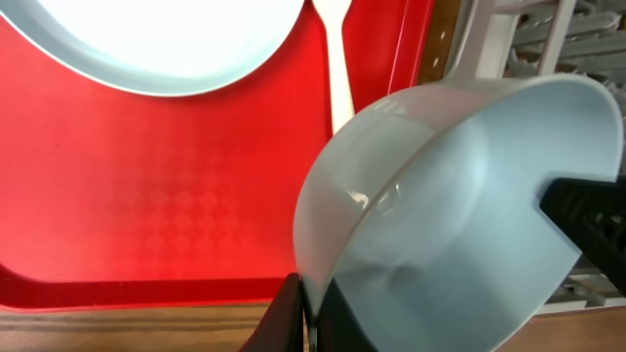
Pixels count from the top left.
What depth would a depth sensor at the camera report for the spot at pixel (591, 225) (inches)?
roughly 4.5 in
How far into the scene is the spot at pixel (117, 273), counting from the camera (inches)?
roughly 9.1 in
Check the photo: how much farther is the spot at pixel (209, 324) than the spot at pixel (221, 54) (inches)?
roughly 2.1 in
which one closer to camera, the spot at pixel (565, 128) or the spot at pixel (323, 43)?
the spot at pixel (565, 128)
Could you tell me how far apart the spot at pixel (323, 43) and the spot at pixel (117, 273) really are (inches)?
roughly 9.0 in
how far between the spot at pixel (221, 54) and the spot at pixel (209, 324)
Report lengths in inches.
roughly 8.6 in
I need the actual distance from the spot at pixel (565, 128) to the spot at pixel (36, 215), not the on-screen one. Report lengths in inches.
roughly 11.4 in
